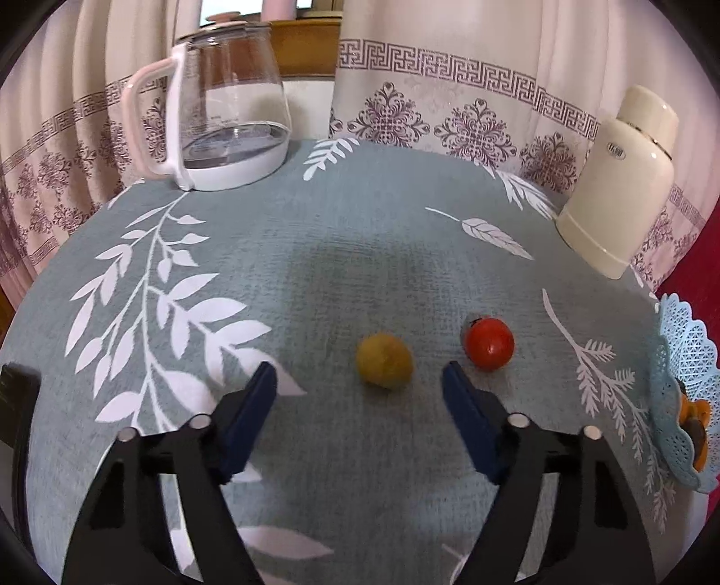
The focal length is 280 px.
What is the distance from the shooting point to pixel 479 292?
0.19m

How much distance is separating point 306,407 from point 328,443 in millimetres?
21

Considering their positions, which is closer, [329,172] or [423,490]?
[423,490]

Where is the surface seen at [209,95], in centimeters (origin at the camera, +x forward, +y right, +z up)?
(35.5, -27.3, 36.6)

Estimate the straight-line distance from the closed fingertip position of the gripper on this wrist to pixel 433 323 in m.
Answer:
0.06

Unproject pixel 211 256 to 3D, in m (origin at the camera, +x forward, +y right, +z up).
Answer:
(0.184, -0.109, 0.028)

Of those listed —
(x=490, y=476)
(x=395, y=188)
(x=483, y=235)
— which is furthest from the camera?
(x=395, y=188)

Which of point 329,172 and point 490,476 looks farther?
point 329,172

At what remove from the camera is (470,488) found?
0.10 meters

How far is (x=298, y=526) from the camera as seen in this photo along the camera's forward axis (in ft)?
0.28

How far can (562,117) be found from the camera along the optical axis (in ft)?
1.09

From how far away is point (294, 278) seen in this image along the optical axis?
178 millimetres

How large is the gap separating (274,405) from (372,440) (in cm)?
5.0

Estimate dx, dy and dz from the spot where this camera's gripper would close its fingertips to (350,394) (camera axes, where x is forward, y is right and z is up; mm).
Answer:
(1, -3, -15)

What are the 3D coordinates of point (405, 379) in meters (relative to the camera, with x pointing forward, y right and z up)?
(0.128, 0.023, -0.041)

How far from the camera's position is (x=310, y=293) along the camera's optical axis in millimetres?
171

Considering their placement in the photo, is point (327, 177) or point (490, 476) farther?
point (327, 177)

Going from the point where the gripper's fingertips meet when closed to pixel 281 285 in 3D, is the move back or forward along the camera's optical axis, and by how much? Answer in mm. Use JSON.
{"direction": "forward", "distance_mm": 42}

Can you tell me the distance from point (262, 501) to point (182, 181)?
0.31m

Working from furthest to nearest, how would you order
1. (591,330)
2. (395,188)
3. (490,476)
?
(395,188) → (591,330) → (490,476)

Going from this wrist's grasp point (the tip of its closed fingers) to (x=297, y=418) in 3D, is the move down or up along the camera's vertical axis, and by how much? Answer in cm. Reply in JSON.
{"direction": "down", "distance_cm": 2.4}

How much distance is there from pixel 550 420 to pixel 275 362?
0.16 m

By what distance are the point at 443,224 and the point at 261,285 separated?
165 millimetres

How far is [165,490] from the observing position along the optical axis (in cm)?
8.1

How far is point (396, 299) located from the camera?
0.17m

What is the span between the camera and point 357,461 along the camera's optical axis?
0.11m

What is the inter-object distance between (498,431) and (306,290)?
0.14m
